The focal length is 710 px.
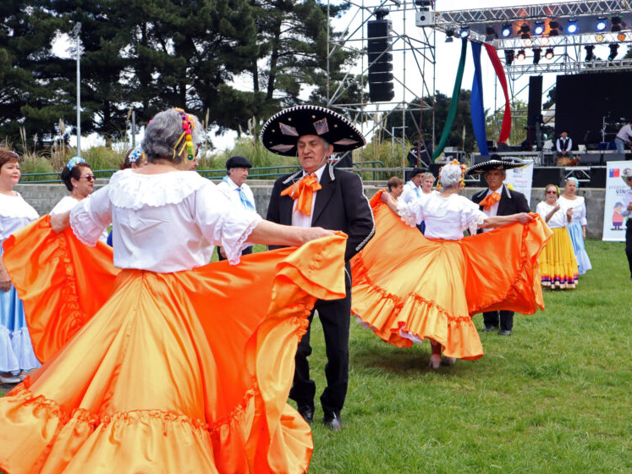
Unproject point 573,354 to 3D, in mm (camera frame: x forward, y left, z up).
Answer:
(7426, -2667, -1215)

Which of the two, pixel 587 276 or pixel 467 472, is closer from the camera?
pixel 467 472

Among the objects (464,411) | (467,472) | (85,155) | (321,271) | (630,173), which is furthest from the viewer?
(85,155)

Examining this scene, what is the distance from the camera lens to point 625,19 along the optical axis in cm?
2007

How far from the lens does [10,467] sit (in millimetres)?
2848

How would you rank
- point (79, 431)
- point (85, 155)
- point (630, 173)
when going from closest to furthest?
point (79, 431) → point (630, 173) → point (85, 155)

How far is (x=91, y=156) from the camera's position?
22054mm

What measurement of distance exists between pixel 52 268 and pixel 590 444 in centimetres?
366

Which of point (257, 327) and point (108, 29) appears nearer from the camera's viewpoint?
point (257, 327)

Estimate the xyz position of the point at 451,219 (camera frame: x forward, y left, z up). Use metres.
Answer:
(6.94, -1.32, 0.17)

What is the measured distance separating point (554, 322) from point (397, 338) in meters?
3.53

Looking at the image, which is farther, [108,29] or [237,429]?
[108,29]

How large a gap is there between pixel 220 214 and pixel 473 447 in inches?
102

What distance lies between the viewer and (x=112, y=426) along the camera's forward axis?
9.53ft

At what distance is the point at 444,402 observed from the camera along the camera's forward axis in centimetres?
575

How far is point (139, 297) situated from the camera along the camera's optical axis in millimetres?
3264

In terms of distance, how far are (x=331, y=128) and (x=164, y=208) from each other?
6.14 feet

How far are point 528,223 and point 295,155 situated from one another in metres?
2.77

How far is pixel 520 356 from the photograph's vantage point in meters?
7.33

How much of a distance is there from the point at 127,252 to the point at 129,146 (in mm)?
20418

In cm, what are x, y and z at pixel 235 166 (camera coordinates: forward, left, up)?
(995, 113, 99)

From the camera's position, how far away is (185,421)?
3.03 m

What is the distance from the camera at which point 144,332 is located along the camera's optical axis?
3.14 meters
